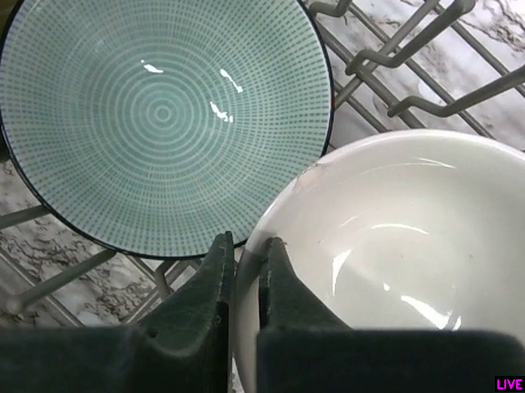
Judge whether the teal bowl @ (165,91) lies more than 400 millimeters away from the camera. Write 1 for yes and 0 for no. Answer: 0
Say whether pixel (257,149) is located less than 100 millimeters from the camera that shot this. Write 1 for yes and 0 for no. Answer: 0
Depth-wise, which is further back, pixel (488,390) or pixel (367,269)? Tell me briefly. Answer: Farther: pixel (367,269)
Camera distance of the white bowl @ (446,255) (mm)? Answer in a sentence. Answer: That's 173 millimeters.
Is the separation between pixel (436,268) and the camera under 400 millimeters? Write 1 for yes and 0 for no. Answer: 1
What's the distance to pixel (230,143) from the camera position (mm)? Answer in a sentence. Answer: Pixel (230,143) sits about 191 millimeters away.
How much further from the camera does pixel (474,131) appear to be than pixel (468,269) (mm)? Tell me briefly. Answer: Approximately 63 millimeters.
